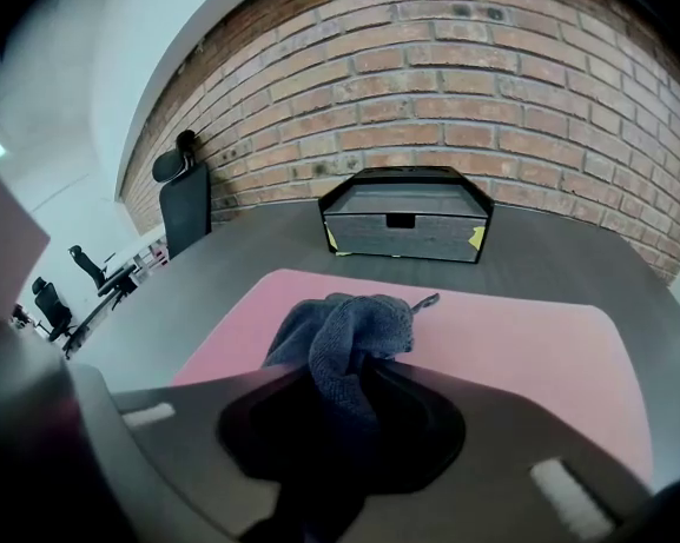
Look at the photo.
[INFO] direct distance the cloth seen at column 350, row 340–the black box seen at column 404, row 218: 15 centimetres
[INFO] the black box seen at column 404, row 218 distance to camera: 19 centimetres
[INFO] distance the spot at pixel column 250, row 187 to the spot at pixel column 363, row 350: 70 centimetres
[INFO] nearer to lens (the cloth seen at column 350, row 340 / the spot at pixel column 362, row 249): the cloth seen at column 350, row 340
